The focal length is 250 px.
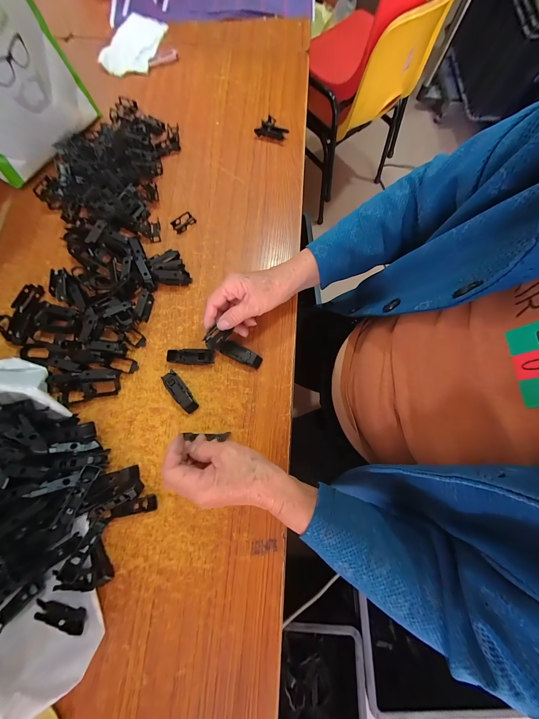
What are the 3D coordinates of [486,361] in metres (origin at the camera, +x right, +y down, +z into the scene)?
(0.171, 0.001, 0.193)

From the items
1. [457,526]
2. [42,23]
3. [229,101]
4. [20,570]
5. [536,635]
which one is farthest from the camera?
[229,101]

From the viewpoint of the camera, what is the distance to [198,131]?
0.462m

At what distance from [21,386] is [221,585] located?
0.349 metres

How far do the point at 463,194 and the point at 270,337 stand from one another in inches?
10.49

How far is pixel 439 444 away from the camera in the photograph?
0.223 meters

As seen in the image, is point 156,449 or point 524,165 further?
point 156,449

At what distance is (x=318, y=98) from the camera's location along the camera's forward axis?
739 mm

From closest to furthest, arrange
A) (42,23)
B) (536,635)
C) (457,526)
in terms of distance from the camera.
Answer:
(536,635) → (457,526) → (42,23)

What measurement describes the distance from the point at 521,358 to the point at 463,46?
5.203 ft

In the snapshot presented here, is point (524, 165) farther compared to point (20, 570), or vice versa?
point (20, 570)

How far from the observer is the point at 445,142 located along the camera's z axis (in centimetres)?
132.6

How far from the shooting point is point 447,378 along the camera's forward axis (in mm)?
222

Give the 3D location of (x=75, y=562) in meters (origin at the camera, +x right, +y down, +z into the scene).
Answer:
(-0.221, 0.232, 0.281)

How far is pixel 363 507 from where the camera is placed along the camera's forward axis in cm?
27.9

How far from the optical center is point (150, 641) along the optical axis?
0.285 meters

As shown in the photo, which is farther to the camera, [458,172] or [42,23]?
[42,23]

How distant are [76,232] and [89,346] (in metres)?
0.210

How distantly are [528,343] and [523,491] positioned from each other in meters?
0.098

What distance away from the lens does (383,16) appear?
1.795 ft

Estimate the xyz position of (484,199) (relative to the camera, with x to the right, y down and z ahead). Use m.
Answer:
(0.182, -0.135, 0.208)

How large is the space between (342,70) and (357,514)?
104.0 centimetres

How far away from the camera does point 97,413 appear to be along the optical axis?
34.7 cm
